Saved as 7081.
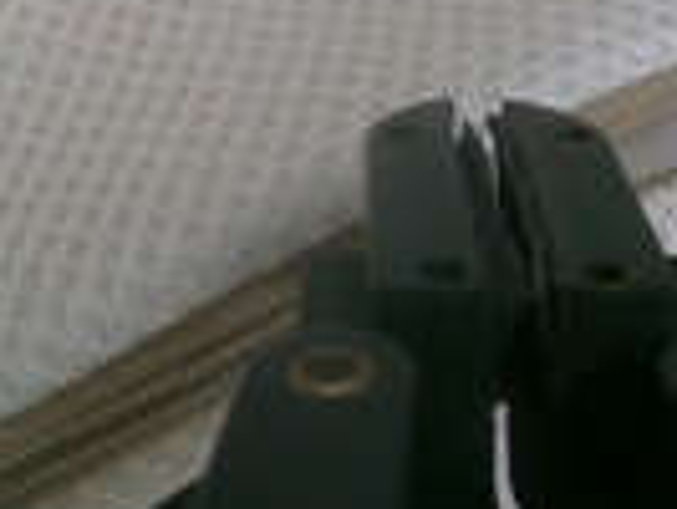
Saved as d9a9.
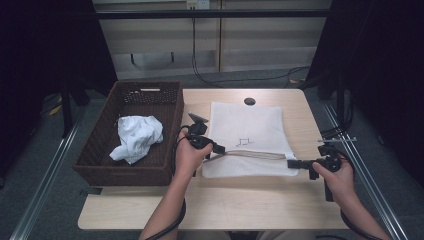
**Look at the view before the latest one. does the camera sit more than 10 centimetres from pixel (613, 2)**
yes

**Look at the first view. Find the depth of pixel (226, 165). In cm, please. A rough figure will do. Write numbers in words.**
fourteen centimetres

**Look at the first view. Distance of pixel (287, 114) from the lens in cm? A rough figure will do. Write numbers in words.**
fifteen centimetres

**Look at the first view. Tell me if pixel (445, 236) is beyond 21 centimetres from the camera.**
no

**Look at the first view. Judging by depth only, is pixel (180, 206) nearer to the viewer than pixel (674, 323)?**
no

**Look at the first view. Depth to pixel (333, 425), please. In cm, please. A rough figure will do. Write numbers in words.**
seven centimetres

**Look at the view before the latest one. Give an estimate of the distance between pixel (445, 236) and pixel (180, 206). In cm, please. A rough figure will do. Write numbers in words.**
six centimetres

